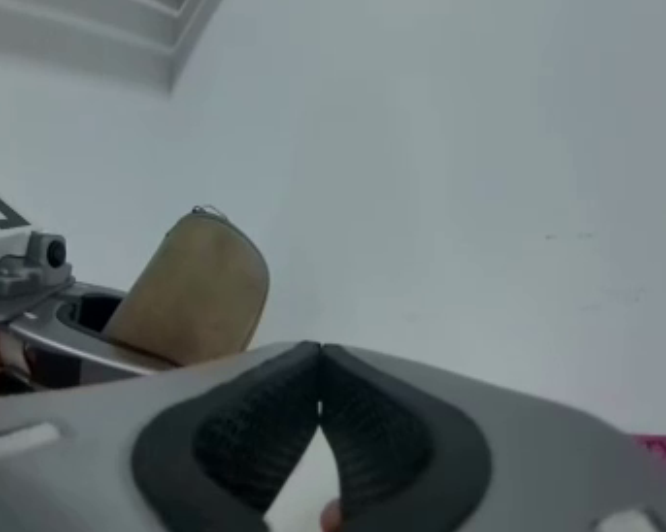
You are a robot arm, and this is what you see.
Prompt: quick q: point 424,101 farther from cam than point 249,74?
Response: nope

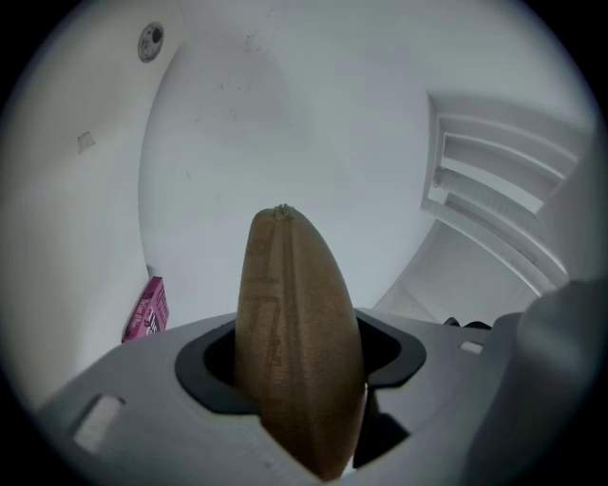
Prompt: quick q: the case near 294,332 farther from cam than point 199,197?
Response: nope

